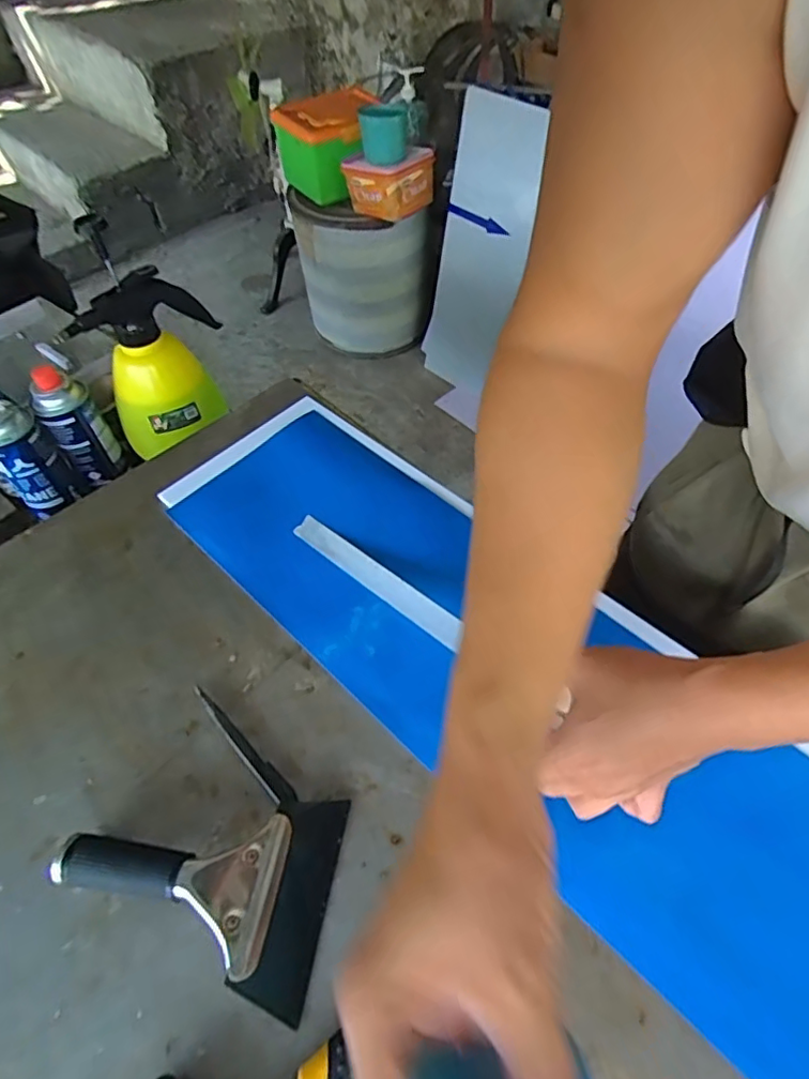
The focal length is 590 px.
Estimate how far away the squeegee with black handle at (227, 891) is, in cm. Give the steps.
Opposite edges: (48, 873), (336, 873)
Real span ≈ 19.0 cm
Apparent span = 336 − 48 = 288 px
Distance from the camera = focal length × real span / apparent span = 590 × 19.0 / 288 = 38.9 cm
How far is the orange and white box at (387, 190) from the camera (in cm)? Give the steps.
Opposite edges: (341, 170), (434, 170)
Real span ≈ 24.7 cm
Apparent span = 434 − 341 = 93 px
Distance from the camera = focal length × real span / apparent span = 590 × 24.7 / 93 = 156.7 cm
